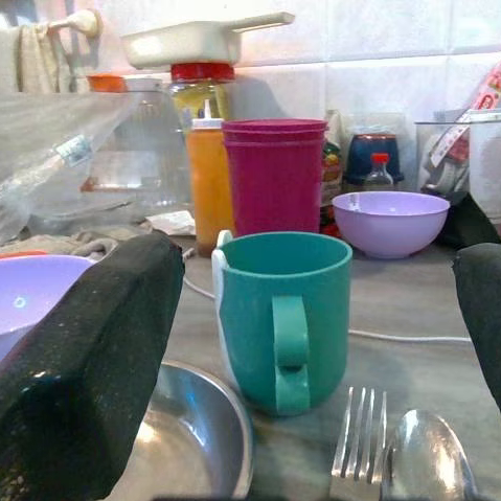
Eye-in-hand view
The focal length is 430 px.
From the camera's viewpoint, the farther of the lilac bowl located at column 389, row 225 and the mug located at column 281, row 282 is the lilac bowl.
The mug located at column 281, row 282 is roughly 6.9 cm across.
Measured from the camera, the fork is 19.3 cm away.
